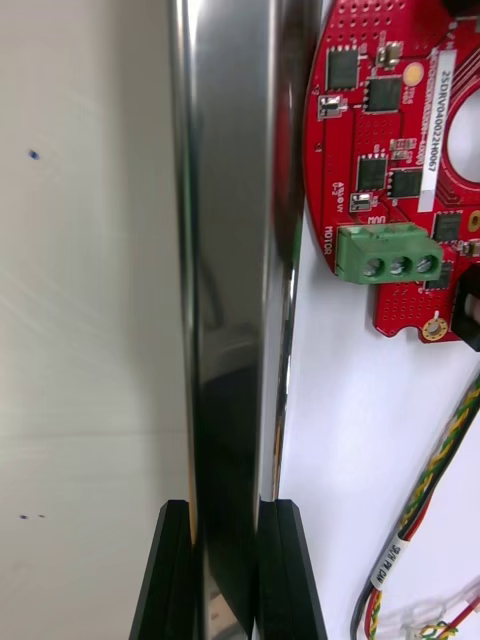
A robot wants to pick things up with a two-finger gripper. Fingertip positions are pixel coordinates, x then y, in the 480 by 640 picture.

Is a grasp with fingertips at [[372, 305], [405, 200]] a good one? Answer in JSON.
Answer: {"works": true}

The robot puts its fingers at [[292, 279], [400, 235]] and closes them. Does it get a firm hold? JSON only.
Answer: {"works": false, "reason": "finger_hits_object"}

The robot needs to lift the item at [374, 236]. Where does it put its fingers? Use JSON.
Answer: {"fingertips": [[379, 311], [401, 189]]}

